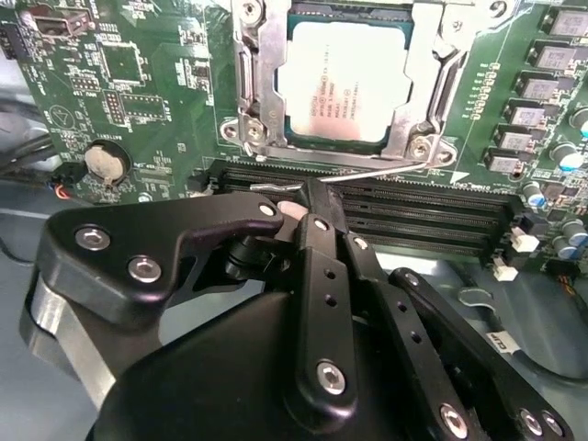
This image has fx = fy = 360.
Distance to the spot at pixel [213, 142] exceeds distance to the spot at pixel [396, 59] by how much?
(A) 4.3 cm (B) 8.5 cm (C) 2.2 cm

(A) 4.3 cm

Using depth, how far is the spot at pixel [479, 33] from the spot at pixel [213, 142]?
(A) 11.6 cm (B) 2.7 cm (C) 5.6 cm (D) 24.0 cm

(A) 11.6 cm

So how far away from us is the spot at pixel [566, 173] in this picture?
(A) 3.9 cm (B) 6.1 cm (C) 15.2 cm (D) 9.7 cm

(C) 15.2 cm

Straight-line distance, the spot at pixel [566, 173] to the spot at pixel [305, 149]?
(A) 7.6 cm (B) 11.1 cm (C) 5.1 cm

(B) 11.1 cm

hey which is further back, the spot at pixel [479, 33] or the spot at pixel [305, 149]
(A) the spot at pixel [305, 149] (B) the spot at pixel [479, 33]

(A) the spot at pixel [305, 149]

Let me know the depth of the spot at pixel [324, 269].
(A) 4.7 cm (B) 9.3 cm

(B) 9.3 cm

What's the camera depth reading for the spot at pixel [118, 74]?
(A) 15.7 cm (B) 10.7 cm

(A) 15.7 cm

